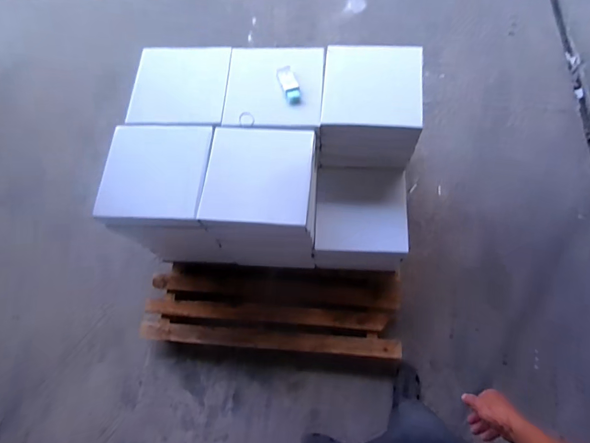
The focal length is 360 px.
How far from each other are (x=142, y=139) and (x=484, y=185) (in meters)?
1.428

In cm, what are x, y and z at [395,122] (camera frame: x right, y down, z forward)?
(32.2, -31.2, 114.3)

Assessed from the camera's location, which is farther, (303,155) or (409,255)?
(409,255)

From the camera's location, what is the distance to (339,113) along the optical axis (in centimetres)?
117.3

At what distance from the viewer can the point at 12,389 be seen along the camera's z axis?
1642 millimetres

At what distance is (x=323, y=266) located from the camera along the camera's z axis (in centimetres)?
146.5

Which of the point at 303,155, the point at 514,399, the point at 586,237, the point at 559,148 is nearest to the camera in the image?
the point at 303,155

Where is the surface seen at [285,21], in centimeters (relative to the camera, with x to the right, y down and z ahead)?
(-4.8, -117.0, 214.4)

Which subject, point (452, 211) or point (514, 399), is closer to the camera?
point (514, 399)

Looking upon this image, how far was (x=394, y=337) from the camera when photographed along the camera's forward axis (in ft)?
4.546

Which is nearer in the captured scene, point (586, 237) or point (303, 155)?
point (303, 155)

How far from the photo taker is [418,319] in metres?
1.491

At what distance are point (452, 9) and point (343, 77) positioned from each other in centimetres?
140.0

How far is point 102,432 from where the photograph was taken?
1487mm

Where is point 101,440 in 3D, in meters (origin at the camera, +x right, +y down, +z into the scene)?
(-0.763, 0.865, 1.473)

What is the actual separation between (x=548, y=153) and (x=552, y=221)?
0.360 metres

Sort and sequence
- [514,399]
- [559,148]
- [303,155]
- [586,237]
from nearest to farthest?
[303,155] < [514,399] < [586,237] < [559,148]

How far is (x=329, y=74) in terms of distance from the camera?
1224 millimetres

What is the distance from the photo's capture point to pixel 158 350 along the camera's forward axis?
153.8 cm

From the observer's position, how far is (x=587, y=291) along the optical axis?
1.444m

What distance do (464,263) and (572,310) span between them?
45.3 centimetres

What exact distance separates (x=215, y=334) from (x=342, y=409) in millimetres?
568

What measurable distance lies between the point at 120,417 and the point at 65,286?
2.125 ft
